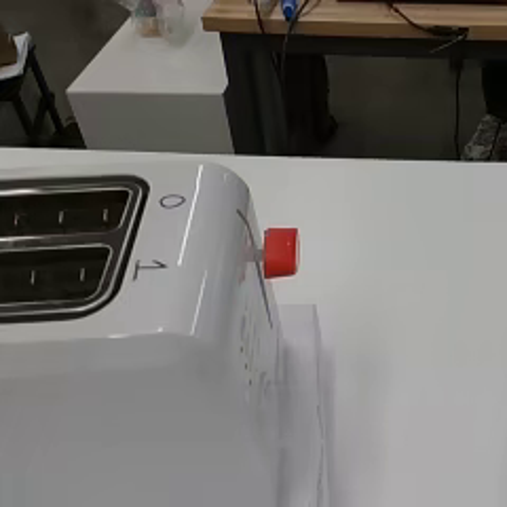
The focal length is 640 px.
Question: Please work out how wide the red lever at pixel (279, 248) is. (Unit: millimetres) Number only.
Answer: 20

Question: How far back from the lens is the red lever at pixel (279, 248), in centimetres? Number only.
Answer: 37.2

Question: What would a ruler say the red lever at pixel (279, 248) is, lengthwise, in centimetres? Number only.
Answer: 2.8

